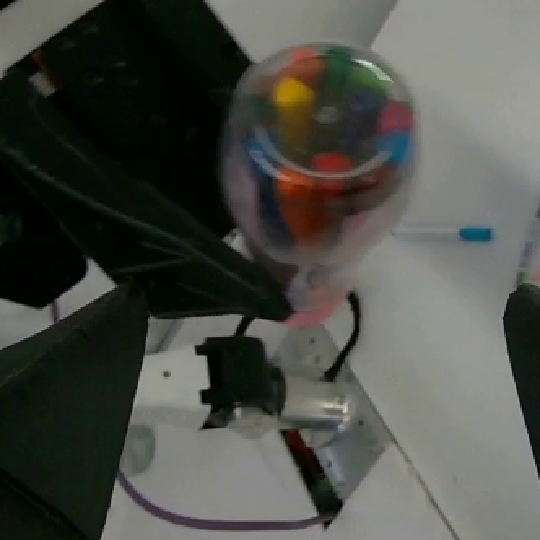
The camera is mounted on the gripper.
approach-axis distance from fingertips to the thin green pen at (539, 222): 270 millimetres
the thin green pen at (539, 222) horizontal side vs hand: right
